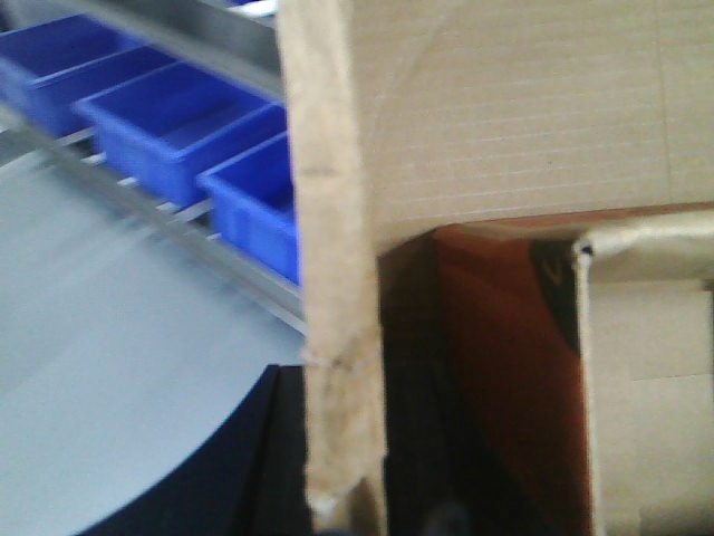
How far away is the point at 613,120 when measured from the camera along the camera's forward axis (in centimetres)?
25.2

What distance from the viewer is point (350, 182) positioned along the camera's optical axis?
0.072 metres

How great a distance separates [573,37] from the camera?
24.6cm

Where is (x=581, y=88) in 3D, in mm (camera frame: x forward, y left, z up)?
(250, -107, 70)

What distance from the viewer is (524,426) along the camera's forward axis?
0.129 meters

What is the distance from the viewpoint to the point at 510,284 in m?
0.123

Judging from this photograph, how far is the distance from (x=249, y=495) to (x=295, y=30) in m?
0.059

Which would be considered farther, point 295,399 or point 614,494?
point 614,494

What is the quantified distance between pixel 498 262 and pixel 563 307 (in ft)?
0.093

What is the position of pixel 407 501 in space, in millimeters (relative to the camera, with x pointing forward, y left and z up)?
(67, -8, -31)

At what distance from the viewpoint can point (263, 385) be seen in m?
0.092

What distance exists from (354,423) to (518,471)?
8.6 centimetres

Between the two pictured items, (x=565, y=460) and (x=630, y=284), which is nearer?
(x=565, y=460)

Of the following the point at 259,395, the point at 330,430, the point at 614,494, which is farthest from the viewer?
the point at 614,494

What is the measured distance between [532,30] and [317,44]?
203 millimetres

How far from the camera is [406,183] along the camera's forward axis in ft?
0.772

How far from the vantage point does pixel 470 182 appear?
245 mm

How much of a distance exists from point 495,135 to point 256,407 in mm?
195

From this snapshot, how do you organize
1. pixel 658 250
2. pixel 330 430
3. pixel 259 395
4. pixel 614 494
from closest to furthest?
pixel 330 430 → pixel 259 395 → pixel 658 250 → pixel 614 494

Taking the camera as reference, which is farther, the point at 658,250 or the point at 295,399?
the point at 658,250

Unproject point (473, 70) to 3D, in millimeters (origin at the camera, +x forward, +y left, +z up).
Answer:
(242, -57, 76)

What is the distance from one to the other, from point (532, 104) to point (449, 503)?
218 mm

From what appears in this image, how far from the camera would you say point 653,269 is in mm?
131
